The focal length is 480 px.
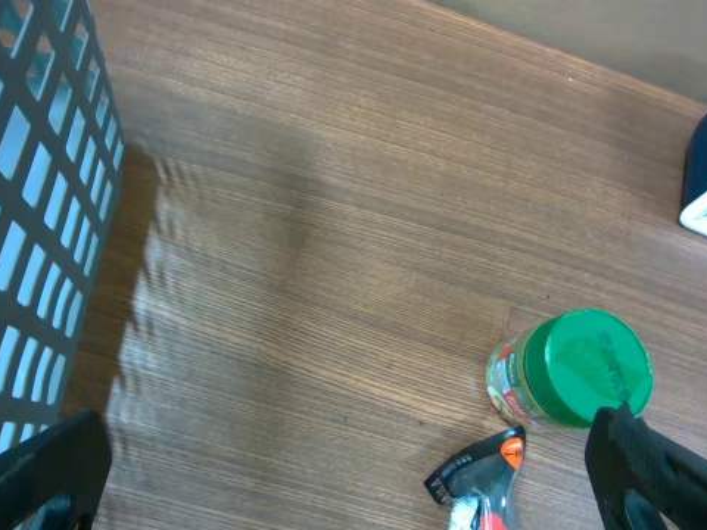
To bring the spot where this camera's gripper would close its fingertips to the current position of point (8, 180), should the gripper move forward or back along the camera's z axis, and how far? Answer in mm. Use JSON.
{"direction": "forward", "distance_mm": 82}

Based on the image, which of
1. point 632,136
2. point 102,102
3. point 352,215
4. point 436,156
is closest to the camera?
point 102,102

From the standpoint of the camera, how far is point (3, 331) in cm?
19.1

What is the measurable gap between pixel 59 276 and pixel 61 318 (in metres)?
0.03

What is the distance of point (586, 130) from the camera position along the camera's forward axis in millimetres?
443

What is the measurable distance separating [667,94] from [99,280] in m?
0.54

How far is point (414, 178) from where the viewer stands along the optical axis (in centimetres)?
39.5

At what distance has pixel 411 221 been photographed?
0.38 meters

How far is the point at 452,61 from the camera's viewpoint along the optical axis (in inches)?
17.64

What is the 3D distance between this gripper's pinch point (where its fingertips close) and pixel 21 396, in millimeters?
196

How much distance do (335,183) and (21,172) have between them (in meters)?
0.23

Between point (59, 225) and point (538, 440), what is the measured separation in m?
0.32

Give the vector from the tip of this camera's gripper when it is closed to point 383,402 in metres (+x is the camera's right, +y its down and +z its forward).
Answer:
(0.022, 0.060, 0.231)

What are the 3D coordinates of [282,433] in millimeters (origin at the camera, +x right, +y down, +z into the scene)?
(-46, 109, 309)

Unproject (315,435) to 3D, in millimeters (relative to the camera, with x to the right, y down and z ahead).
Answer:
(-25, 111, 312)

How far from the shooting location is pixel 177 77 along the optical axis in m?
0.40

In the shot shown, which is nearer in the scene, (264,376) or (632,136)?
(264,376)

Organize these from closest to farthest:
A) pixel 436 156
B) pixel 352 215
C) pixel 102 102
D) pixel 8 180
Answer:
1. pixel 8 180
2. pixel 102 102
3. pixel 352 215
4. pixel 436 156

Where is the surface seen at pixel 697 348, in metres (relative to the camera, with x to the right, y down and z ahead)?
(0.274, 0.066, 0.378)

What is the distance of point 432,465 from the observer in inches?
12.46

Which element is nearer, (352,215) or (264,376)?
(264,376)

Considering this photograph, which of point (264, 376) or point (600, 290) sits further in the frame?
point (600, 290)

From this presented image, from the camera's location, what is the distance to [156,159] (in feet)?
1.20

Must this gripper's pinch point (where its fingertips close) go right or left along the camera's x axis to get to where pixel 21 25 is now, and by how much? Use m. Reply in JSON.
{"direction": "left", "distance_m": 0.124}

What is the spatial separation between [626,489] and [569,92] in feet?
1.50

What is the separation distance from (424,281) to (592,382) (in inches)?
5.37

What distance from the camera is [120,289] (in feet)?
1.07
